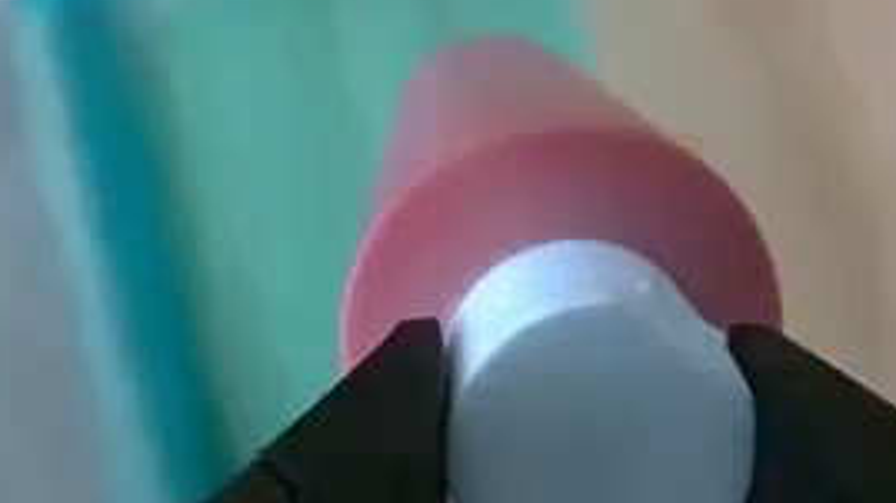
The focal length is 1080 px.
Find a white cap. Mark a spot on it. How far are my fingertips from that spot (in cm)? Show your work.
Where the fingertips would meet: pixel (597, 398), depth ≈ 11.0 cm
White cap: pixel (604, 411), depth ≈ 9.0 cm
Forward = object depth − fingertip depth = 9.0 − 11.0 = -2.0 cm
Right of the fingertips ≈ -0.1 cm
Down from the fingertips ≈ -0.2 cm
Total distance = √(forward² + right² + down²) = √((-2.0)² + (-0.1)² + (-0.2)²) = 2.0 cm
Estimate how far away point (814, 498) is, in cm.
8.0
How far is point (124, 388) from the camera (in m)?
0.376
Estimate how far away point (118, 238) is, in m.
0.391
